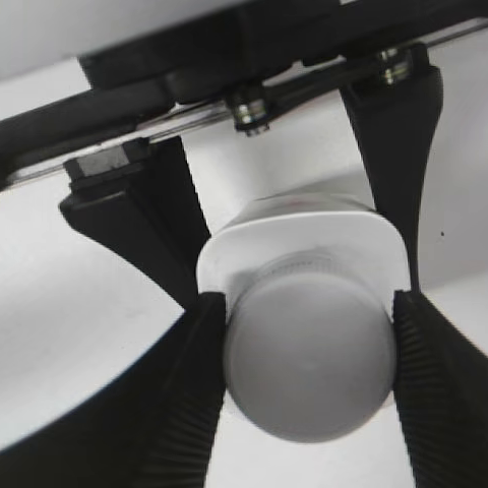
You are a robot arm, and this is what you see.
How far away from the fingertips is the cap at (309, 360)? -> 2.3 centimetres
